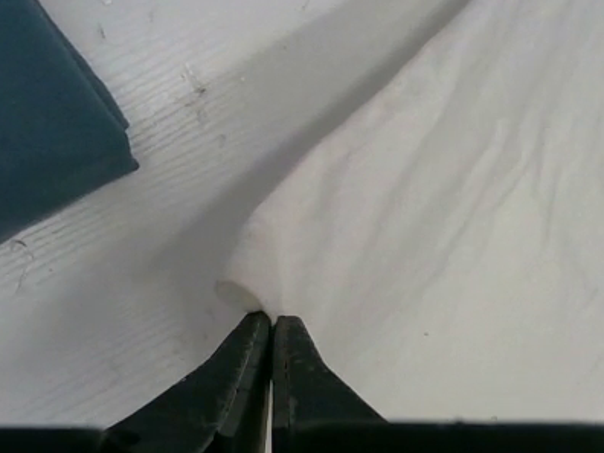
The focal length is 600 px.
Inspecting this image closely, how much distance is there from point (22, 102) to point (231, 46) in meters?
0.10

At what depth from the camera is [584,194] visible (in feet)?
1.02

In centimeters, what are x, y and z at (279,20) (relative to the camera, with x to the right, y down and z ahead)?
(-0.9, -8.7, 25.7)

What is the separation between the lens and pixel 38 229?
0.23 meters

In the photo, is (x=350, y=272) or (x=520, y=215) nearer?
(x=350, y=272)

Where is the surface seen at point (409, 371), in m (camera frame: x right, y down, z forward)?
(0.052, 0.071, 0.287)

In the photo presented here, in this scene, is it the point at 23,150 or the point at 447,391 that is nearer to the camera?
the point at 23,150

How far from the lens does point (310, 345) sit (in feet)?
0.39

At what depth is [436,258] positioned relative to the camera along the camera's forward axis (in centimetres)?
28.8

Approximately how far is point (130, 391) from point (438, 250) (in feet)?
0.51

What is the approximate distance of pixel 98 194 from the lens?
0.24m

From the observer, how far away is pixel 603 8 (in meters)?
0.30

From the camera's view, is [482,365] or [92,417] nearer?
[92,417]

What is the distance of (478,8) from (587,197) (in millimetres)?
112

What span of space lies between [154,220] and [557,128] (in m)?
0.20

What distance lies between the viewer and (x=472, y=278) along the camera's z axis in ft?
0.96

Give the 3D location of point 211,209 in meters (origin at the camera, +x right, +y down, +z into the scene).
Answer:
(-0.039, -0.007, 0.254)

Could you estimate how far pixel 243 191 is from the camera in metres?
0.26

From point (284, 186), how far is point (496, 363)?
0.14 m

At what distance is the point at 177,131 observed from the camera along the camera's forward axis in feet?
0.81

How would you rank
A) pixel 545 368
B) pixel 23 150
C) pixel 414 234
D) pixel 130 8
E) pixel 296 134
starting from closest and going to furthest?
pixel 23 150
pixel 130 8
pixel 296 134
pixel 414 234
pixel 545 368

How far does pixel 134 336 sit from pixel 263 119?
107 millimetres

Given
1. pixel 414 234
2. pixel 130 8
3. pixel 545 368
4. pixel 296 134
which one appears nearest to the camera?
pixel 130 8
